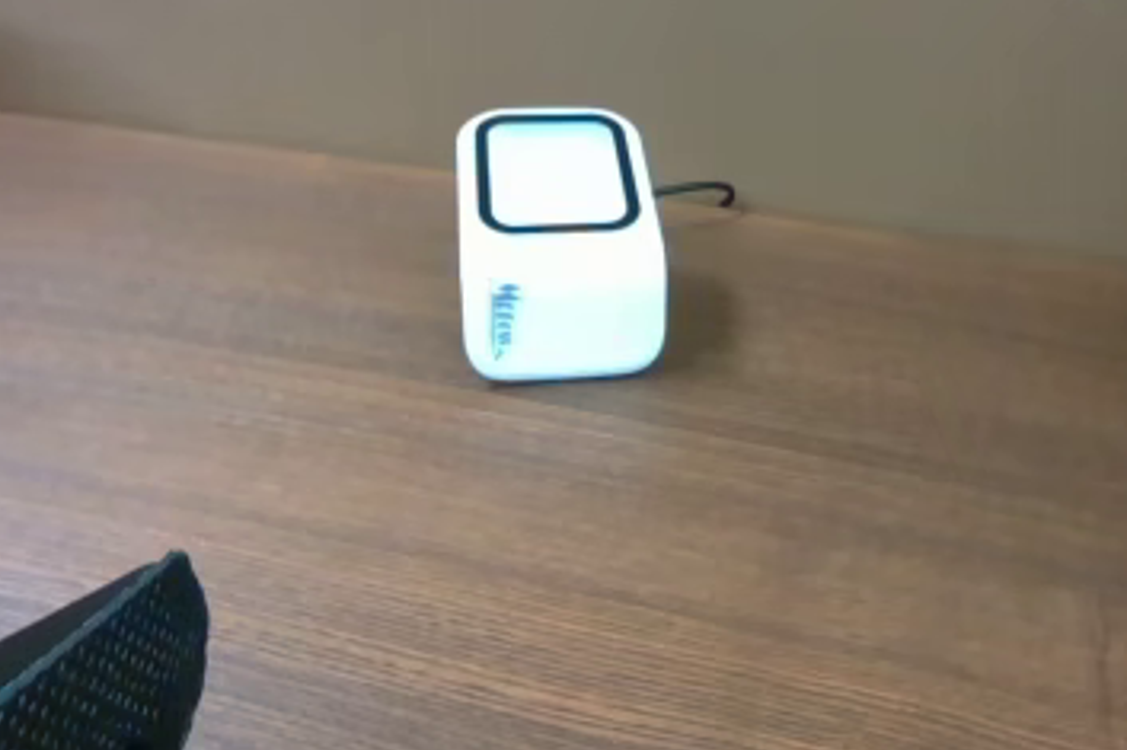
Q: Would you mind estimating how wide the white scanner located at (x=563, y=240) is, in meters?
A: 0.087
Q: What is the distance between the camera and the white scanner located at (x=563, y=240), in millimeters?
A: 449
